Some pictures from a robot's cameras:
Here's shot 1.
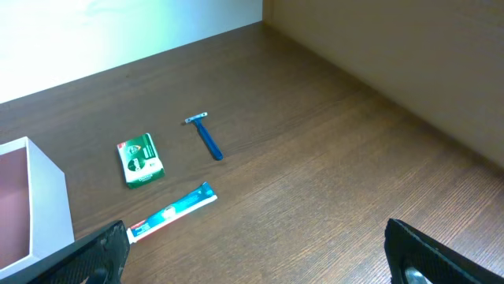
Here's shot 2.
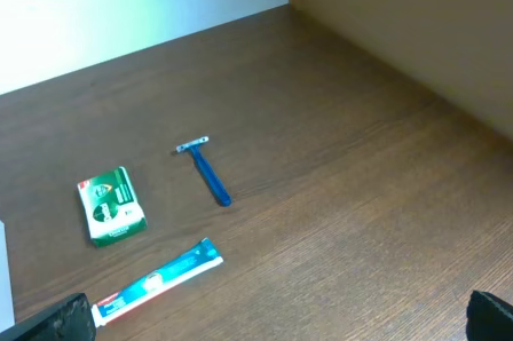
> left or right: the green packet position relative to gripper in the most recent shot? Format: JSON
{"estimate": "left"}
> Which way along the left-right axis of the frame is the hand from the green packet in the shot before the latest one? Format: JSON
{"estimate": "right"}
